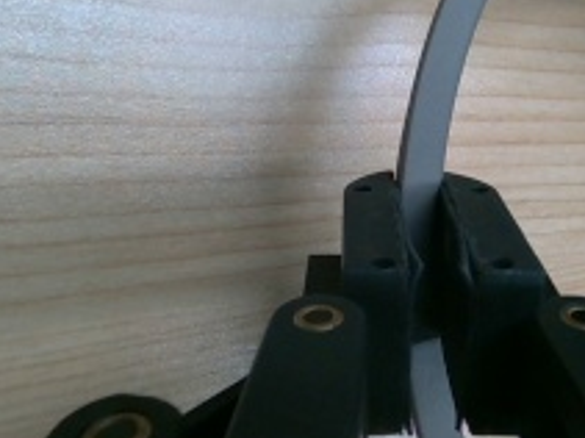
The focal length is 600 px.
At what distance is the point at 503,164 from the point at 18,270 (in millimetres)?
112

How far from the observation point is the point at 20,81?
0.105 metres

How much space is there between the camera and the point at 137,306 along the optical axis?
0.359 ft

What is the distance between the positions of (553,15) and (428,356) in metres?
0.120

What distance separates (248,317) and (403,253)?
0.152 ft

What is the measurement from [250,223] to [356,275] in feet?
0.152

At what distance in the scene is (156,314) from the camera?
11.1cm

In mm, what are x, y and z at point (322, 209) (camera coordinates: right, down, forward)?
(7, -2, 127)

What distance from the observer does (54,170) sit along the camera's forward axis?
0.106 metres

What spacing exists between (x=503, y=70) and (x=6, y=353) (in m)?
0.129

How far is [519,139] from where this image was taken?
0.505 feet

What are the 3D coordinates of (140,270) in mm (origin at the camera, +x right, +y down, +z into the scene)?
(-26, 9, 110)

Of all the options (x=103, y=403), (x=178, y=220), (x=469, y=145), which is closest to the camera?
(x=103, y=403)

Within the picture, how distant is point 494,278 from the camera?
7.4cm

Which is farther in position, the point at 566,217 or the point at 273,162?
the point at 566,217

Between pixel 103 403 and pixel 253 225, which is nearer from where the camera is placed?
pixel 103 403

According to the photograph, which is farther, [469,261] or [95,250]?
[95,250]

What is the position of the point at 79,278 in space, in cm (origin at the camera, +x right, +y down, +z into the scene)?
(-3.5, 1.0, 10.6)

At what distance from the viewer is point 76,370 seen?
10.4 centimetres

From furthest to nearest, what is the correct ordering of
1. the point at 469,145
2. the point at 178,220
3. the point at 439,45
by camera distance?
1. the point at 469,145
2. the point at 178,220
3. the point at 439,45

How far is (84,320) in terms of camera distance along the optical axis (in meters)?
0.105

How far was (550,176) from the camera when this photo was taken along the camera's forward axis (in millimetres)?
158
